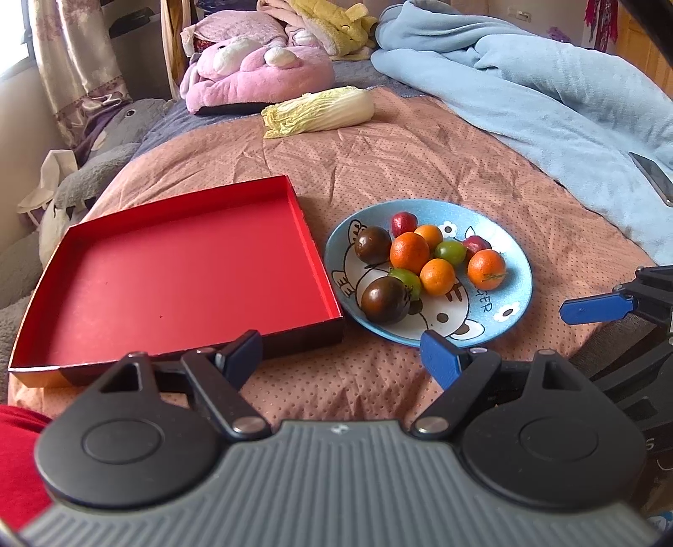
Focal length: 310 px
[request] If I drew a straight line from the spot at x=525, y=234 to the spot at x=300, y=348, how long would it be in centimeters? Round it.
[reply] 29 cm
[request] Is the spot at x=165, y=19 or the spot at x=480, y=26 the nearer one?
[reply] the spot at x=480, y=26
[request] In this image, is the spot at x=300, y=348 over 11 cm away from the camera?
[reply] yes
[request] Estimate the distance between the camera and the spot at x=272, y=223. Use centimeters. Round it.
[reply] 36 cm
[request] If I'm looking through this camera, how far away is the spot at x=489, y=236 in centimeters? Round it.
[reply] 32 cm
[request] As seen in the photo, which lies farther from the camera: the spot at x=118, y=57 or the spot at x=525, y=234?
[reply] the spot at x=118, y=57
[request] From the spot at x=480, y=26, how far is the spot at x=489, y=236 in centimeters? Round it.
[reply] 68 cm
